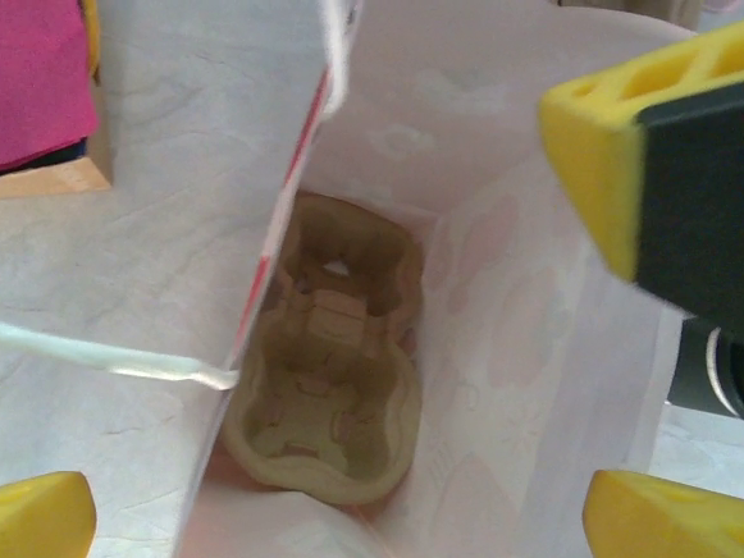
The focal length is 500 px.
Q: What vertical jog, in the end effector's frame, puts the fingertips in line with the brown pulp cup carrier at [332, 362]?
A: down: 9.6cm
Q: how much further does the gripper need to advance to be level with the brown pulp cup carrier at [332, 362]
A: about 19.9cm
